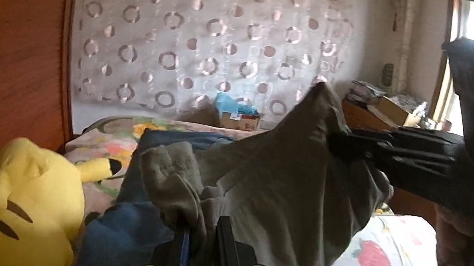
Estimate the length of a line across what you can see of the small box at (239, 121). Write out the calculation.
Real size ≈ 29.4 cm
Edge pixels: (220, 119), (258, 124)
Size in pixels = √((258 - 220)² + (124 - 119)²) = 38 px
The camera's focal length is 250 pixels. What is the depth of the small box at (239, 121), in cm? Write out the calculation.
Depth = focal length × real size / size in pixels = 250 × 29.4 / 38 = 193.4 cm
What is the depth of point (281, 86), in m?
1.918
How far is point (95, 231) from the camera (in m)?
0.185
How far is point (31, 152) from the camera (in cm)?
39.8
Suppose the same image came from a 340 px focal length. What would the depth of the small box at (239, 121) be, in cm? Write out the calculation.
Depth = focal length × real size / size in pixels = 340 × 29.4 / 38 = 263.1 cm
